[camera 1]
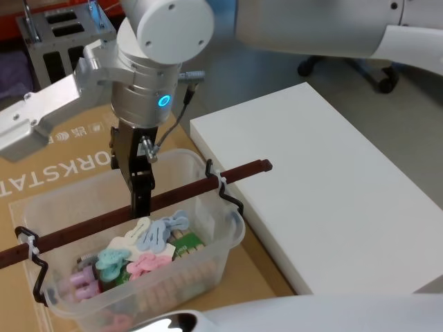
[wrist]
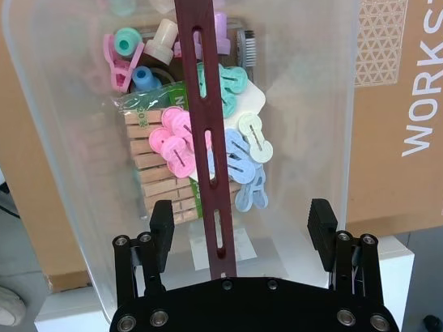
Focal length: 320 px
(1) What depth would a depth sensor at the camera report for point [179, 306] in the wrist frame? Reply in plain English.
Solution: The distance from the camera to point [179, 306] in the wrist frame is 11.4 cm.
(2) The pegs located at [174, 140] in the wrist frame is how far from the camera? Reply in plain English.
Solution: In camera coordinates, the pegs located at [174, 140] in the wrist frame has a depth of 28.7 cm.
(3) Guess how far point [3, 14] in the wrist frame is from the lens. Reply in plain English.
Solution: Point [3, 14] in the wrist frame lies at roughly 16.0 cm from the camera.
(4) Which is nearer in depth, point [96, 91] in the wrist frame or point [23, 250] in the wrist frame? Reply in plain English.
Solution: Between point [23, 250] in the wrist frame and point [96, 91] in the wrist frame, the nearer to the camera turns out to be point [96, 91] in the wrist frame.
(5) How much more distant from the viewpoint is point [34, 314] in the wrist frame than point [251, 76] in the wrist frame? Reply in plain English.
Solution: From the viewpoint, point [34, 314] in the wrist frame is farther than point [251, 76] in the wrist frame by approximately 66.2 cm.
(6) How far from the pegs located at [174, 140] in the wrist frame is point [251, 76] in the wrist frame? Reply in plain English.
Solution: Point [251, 76] in the wrist frame and the pegs located at [174, 140] in the wrist frame sit about 11.6 cm from each other.
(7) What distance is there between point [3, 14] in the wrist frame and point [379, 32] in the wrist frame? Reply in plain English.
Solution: The actual distance between point [3, 14] in the wrist frame and point [379, 32] in the wrist frame is close to 34.0 cm.
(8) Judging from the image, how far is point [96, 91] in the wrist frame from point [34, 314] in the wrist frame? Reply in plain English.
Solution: Point [34, 314] in the wrist frame lies at a distance from point [96, 91] in the wrist frame of about 100.6 cm.
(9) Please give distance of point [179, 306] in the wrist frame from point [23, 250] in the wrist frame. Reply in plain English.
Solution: distance from point [179, 306] in the wrist frame to point [23, 250] in the wrist frame is roughly 100.4 cm
